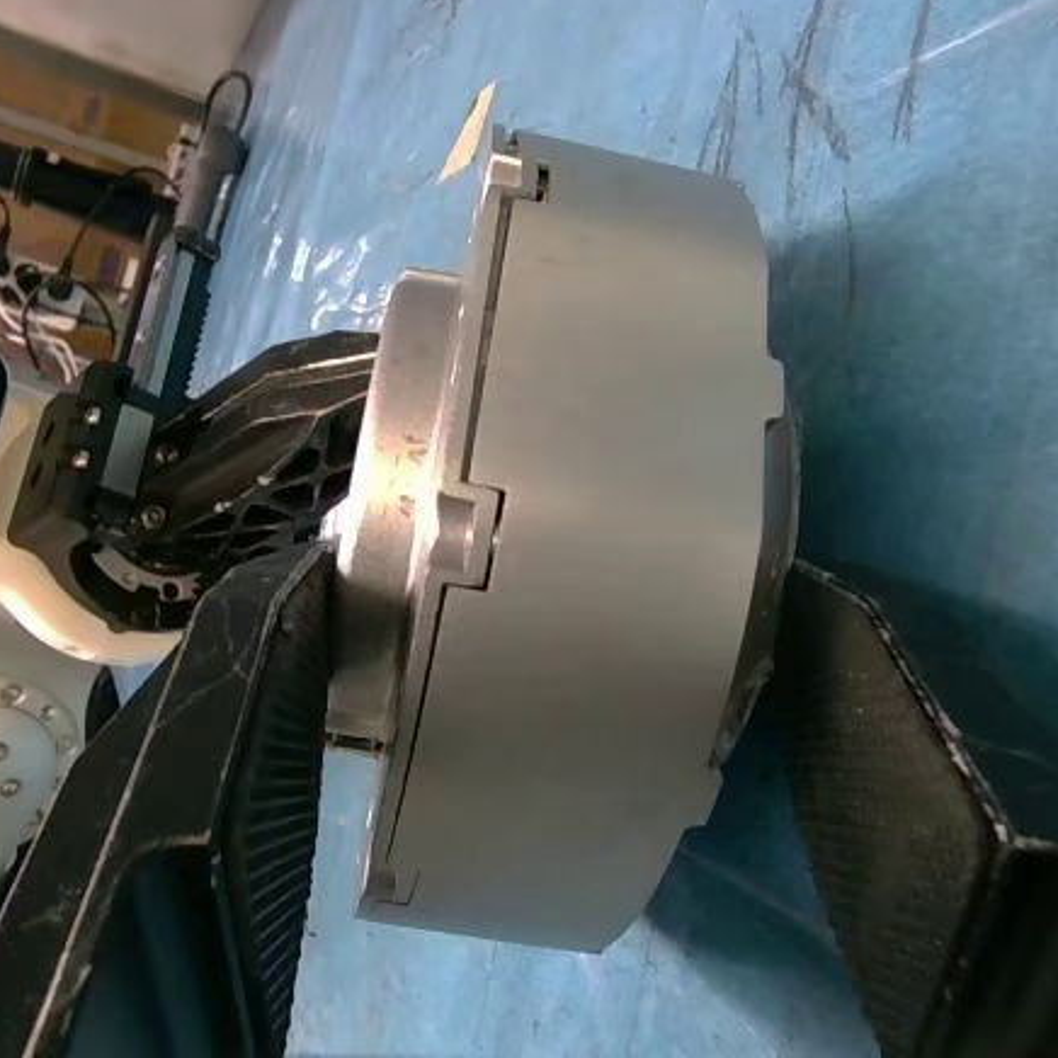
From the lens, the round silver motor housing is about 8.0 centimeters away.
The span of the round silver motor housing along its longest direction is 8.6 centimeters.
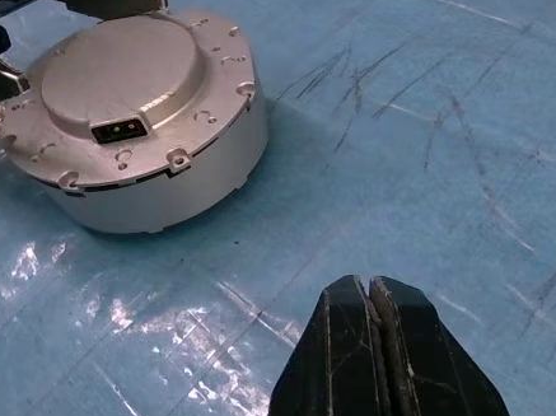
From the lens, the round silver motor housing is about 16.1 centimeters away.
